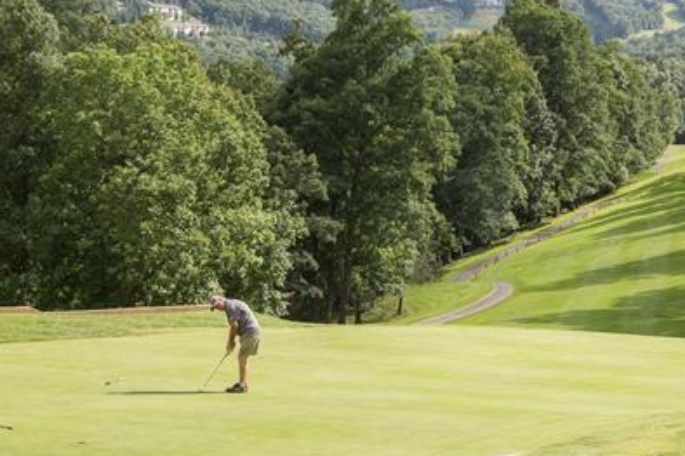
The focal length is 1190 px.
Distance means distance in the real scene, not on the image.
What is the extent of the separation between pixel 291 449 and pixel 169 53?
44052mm

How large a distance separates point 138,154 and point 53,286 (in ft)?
22.7

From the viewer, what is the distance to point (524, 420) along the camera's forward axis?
20.9 m

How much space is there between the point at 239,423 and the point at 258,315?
62.5 feet

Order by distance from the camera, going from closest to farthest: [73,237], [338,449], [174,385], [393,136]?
1. [338,449]
2. [174,385]
3. [73,237]
4. [393,136]

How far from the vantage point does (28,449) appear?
17.3 m

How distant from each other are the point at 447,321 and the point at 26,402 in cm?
4653

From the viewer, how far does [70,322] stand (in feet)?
111

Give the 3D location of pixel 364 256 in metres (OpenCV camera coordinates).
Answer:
(1.28, 1.68, 69.78)

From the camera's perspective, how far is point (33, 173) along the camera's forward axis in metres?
55.5

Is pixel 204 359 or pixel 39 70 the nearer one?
pixel 204 359

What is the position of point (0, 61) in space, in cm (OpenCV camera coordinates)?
(-1684, -819, 5912)

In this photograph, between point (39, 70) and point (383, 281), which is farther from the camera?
point (383, 281)

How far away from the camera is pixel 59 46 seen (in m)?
68.1

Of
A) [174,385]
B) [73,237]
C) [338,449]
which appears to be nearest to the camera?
[338,449]

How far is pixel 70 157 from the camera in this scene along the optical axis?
51898mm

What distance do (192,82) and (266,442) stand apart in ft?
135

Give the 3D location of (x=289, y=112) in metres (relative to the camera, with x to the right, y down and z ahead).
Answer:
(-3.00, -6.55, 67.51)

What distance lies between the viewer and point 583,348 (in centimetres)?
3211

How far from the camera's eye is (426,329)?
35.6 m

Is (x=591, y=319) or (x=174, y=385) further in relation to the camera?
(x=591, y=319)

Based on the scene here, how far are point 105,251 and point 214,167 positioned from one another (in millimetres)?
7892

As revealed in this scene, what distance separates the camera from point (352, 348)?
30.2 metres
